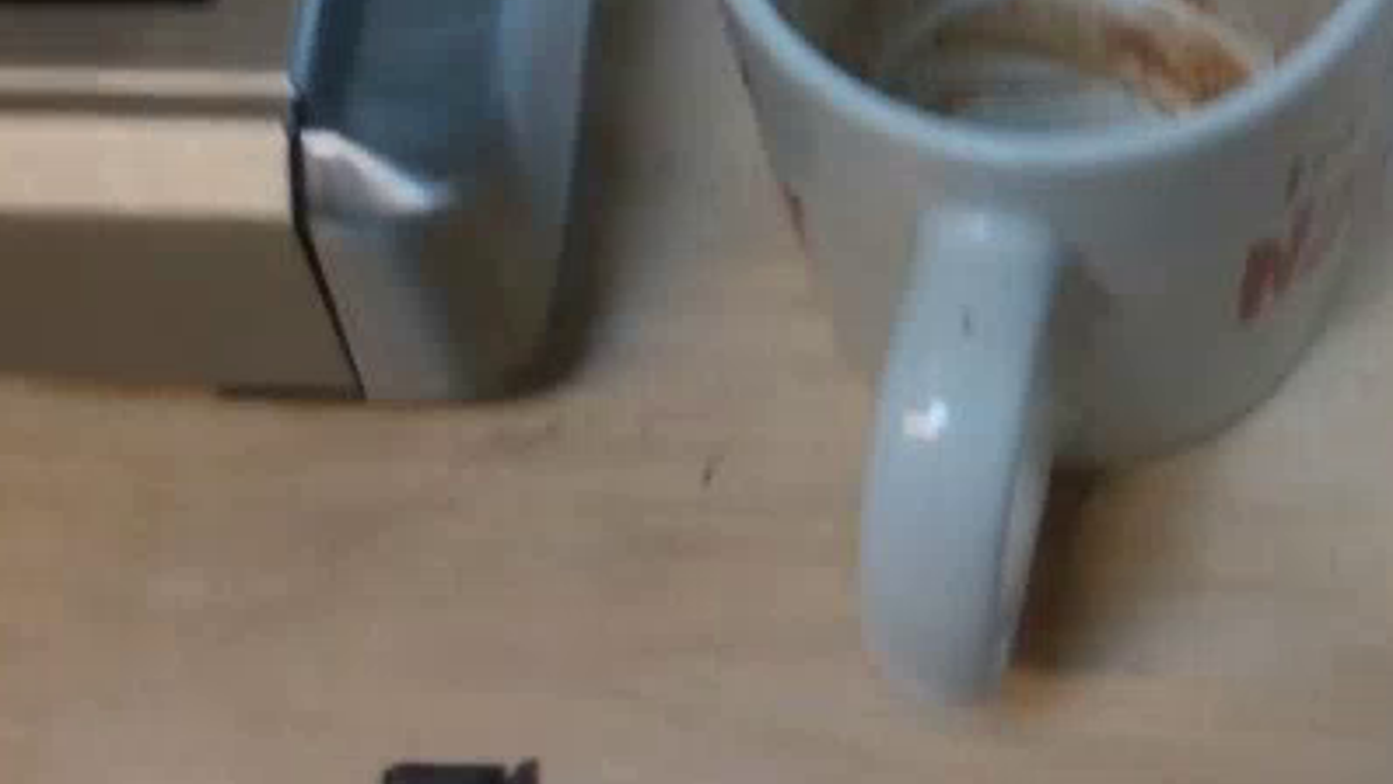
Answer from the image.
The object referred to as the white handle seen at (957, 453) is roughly 55 millimeters long.
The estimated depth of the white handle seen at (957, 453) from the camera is 226 millimeters.
